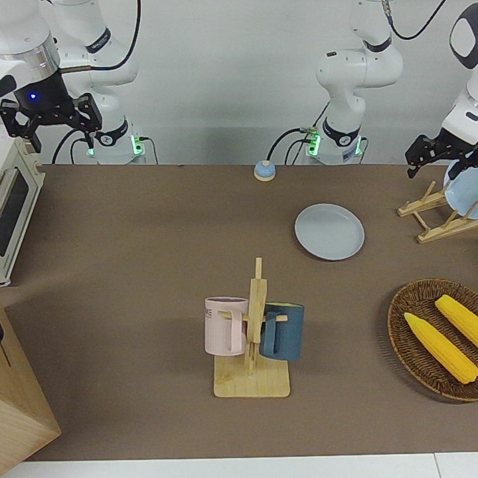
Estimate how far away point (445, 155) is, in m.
0.788
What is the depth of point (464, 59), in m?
0.672
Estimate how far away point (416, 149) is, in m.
0.792
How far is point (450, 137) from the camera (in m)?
0.748
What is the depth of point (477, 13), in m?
0.646
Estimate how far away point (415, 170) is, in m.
0.836
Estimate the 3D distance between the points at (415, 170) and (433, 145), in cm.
6.8
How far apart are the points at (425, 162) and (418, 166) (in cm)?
1.4
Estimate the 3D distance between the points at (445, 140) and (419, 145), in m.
0.044
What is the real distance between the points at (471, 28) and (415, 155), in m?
0.229
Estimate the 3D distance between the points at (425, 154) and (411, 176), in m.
0.056
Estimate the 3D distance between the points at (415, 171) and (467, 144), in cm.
11.4
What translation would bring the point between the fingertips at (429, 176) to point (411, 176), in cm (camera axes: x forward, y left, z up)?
-1.8, 4.6, -0.4
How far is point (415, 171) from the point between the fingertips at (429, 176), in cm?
5.4
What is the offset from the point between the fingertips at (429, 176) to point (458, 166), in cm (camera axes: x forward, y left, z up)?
-2.7, -4.6, 1.6
